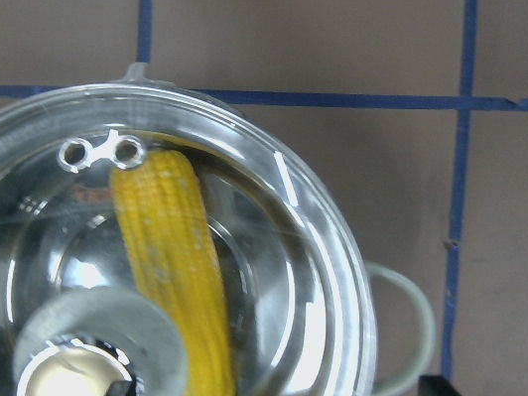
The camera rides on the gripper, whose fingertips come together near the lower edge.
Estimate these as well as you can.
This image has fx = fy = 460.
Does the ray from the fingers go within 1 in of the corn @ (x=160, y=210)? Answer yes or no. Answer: No
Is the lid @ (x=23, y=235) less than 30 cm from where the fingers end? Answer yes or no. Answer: Yes
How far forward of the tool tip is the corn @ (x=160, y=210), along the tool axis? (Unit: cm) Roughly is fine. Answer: Roughly 10 cm
